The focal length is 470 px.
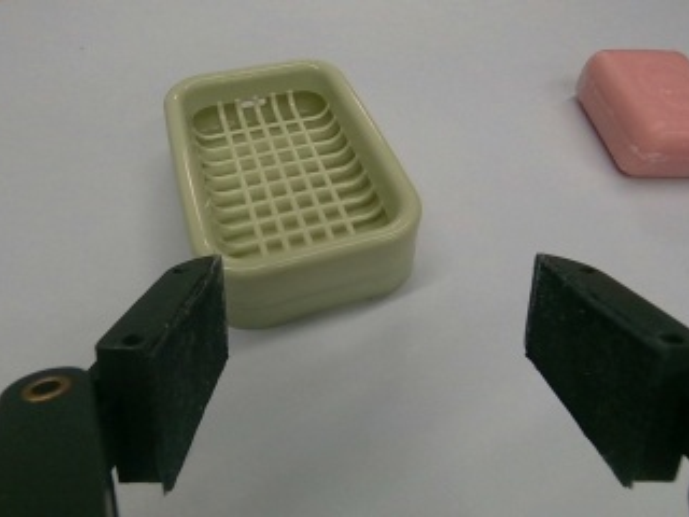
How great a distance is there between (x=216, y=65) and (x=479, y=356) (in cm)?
22.6

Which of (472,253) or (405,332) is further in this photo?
(472,253)

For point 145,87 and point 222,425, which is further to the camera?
point 145,87

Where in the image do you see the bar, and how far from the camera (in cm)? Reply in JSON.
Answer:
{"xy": [662, 110], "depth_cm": 22.3}

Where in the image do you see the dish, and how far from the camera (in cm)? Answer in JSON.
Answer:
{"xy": [289, 182], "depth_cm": 19.6}

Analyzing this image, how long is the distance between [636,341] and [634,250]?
0.512 ft

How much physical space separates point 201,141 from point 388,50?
0.150 metres

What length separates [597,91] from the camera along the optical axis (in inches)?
9.71

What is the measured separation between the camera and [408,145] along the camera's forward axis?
240mm

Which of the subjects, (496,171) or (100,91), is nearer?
(496,171)

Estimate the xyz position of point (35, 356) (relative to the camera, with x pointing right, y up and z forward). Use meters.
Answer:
(-0.109, -0.035, 0.159)

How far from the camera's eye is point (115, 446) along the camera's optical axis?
0.068 meters

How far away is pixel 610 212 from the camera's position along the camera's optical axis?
217 millimetres

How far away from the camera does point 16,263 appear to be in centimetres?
18.3

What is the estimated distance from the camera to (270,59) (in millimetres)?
285

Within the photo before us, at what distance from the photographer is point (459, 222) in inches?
8.23

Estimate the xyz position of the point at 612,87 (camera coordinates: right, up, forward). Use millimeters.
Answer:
(135, 86, 238)

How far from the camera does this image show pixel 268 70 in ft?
0.724

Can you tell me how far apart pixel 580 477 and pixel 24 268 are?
0.214 metres
